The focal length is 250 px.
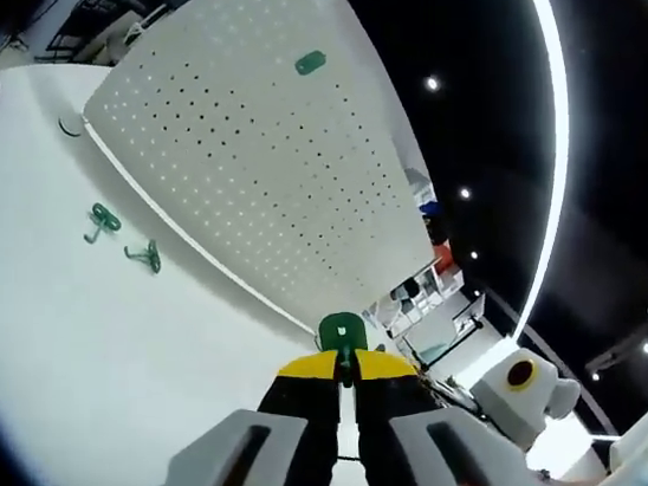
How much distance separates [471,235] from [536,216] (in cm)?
156.1

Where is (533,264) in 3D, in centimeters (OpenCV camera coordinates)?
(304.7, 34.8, 269.3)

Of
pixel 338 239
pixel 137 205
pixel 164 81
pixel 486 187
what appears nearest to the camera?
pixel 164 81

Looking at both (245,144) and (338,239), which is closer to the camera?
(245,144)

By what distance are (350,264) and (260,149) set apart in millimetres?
294

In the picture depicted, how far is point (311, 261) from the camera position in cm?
48.0

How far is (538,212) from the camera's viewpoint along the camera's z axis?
214.0 cm

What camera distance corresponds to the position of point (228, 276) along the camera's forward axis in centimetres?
43.5

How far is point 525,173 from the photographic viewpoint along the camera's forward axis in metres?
2.009

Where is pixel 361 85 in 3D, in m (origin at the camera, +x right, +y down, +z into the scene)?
(0.053, -0.240, 0.325)

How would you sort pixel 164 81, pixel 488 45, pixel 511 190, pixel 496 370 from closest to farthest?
pixel 496 370 < pixel 164 81 < pixel 488 45 < pixel 511 190

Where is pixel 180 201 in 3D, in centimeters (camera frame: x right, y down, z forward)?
(-22.2, -6.1, 33.6)

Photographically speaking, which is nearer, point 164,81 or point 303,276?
point 164,81

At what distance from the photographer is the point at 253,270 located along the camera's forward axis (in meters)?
0.449

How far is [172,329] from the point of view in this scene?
0.231 metres

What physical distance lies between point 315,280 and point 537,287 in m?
3.368

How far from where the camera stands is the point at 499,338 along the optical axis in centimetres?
433.8

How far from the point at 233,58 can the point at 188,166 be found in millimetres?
164

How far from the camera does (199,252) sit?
38.7 centimetres

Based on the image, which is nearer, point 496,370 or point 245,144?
point 496,370

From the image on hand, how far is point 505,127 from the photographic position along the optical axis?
1.877 m

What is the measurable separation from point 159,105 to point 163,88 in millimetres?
26

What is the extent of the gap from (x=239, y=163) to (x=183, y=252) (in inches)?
6.32
